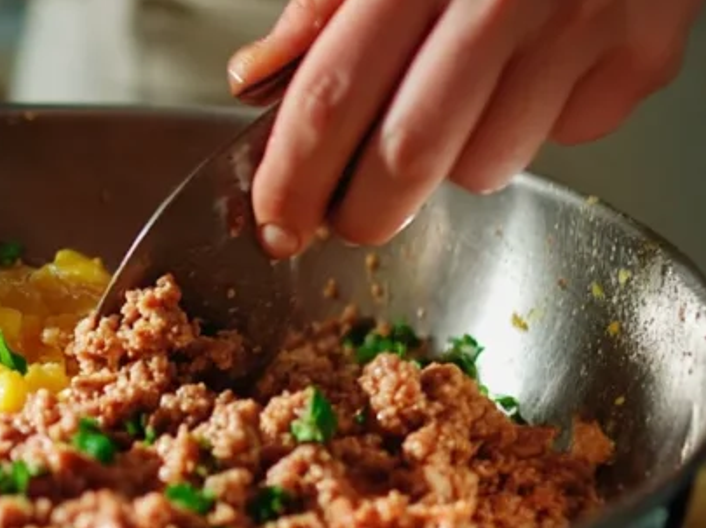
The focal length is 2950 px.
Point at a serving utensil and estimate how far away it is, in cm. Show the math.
Position in the image: (211, 222)
Opposite edges: (117, 314), (297, 58)
Span in the image = sqrt((297 - 117)^2 + (314 - 58)^2) = 313 px
Physical span: about 7.4 cm
Depth = focal length * physical span / span in the image = 2950 * 7.4 / 313 = 69.7 cm
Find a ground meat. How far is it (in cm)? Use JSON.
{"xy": [54, 511], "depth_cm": 61.3}
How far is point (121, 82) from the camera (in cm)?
97.1
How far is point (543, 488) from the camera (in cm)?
65.4
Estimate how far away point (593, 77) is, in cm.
64.0
